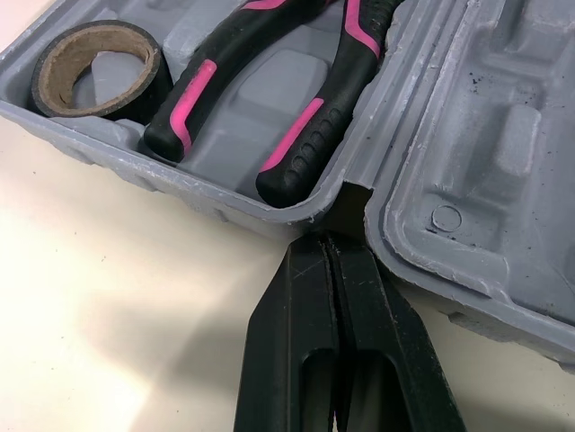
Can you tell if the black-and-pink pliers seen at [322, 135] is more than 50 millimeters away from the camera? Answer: Yes.
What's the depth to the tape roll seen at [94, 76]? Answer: Approximately 118 millimeters.
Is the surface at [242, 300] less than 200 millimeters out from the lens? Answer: Yes.
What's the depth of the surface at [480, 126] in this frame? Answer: Approximately 98 millimeters.
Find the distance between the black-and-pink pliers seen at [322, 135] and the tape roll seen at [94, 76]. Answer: Approximately 83 millimeters.
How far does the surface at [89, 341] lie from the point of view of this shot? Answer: Approximately 96 millimeters.
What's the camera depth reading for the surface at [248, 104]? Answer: Approximately 111 millimeters.
